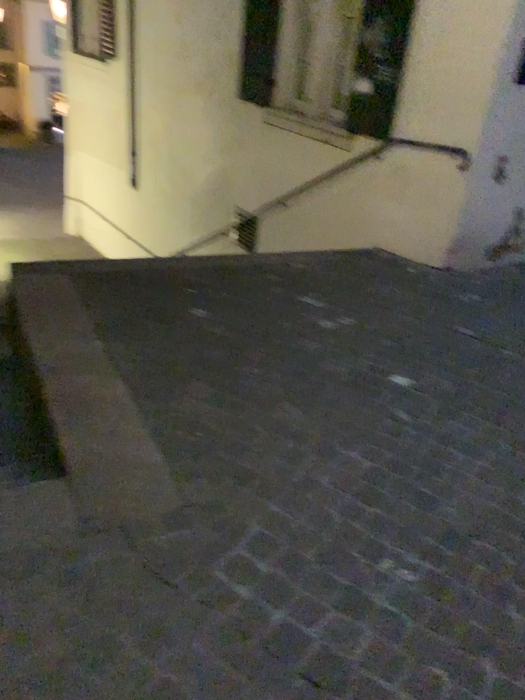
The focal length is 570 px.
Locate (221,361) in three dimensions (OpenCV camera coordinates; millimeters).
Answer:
(-194, 90, 2785)

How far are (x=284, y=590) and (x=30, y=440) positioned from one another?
5.93ft

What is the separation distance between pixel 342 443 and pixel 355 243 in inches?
119

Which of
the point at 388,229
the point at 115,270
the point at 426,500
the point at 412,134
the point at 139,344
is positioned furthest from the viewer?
the point at 388,229

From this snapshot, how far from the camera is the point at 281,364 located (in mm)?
2805

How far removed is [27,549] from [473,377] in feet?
7.04

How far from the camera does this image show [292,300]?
3584 millimetres

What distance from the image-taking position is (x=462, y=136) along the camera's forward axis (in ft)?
13.4

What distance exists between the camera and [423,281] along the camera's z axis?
4.12m

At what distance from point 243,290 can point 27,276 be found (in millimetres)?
1341

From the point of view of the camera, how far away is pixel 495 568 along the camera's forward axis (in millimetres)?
1767

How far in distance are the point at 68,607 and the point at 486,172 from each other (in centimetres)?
407

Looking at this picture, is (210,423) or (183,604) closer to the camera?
(183,604)

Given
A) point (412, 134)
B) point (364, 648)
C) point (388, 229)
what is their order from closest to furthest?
point (364, 648)
point (412, 134)
point (388, 229)

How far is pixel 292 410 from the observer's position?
7.99 feet

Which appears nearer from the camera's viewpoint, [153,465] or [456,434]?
[153,465]

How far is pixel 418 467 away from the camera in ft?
7.11

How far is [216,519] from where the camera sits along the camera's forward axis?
182 centimetres

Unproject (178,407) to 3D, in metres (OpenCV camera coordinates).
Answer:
(-0.35, 0.27, 2.38)

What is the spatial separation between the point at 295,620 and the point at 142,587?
42 centimetres

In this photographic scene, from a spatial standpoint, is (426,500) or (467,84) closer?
(426,500)

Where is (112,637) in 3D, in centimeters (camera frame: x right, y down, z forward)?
(-37, 73, 142)

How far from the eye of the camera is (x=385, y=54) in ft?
14.5
